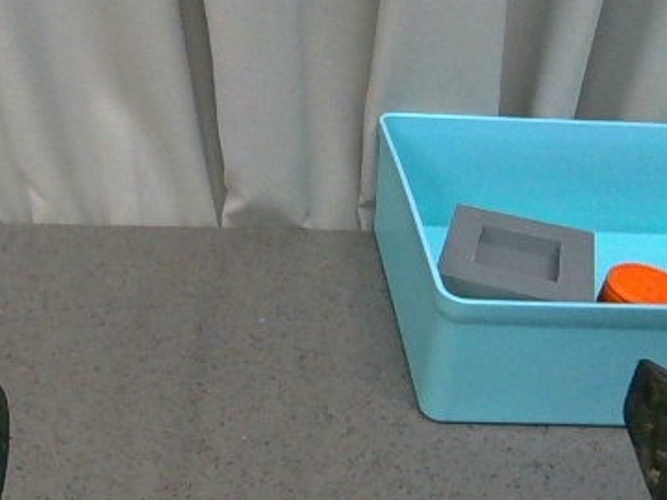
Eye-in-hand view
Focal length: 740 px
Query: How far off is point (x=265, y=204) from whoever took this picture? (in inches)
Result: 24.2 inches
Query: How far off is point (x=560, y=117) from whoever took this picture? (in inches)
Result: 24.6 inches
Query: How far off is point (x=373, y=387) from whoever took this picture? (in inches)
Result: 19.2 inches
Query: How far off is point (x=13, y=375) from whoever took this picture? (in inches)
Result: 18.1 inches
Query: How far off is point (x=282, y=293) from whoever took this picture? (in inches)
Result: 22.2 inches
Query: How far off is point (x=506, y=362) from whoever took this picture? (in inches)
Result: 17.0 inches
